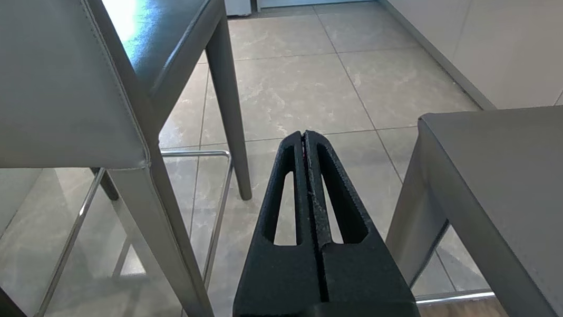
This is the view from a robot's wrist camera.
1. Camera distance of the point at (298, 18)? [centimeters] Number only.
188.0
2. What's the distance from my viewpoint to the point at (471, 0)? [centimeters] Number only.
111.6
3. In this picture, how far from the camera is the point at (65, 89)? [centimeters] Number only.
23.9
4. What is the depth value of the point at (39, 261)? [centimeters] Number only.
81.0
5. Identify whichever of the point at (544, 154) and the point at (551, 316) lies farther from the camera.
point at (544, 154)
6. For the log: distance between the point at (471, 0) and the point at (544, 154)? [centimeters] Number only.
111.4
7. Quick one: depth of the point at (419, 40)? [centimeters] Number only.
151.3
